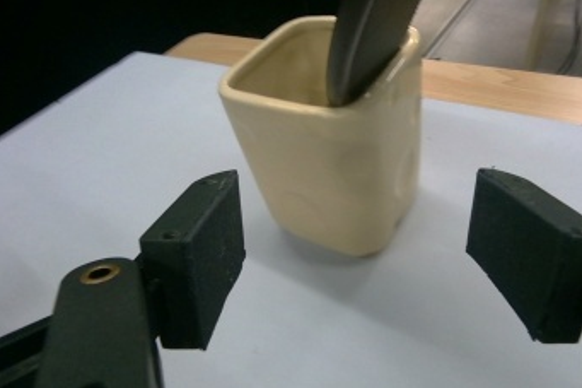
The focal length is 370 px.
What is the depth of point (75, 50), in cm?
97.5
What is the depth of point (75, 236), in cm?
28.3
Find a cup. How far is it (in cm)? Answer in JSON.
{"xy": [331, 159], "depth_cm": 16.2}
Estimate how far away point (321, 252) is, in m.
0.239
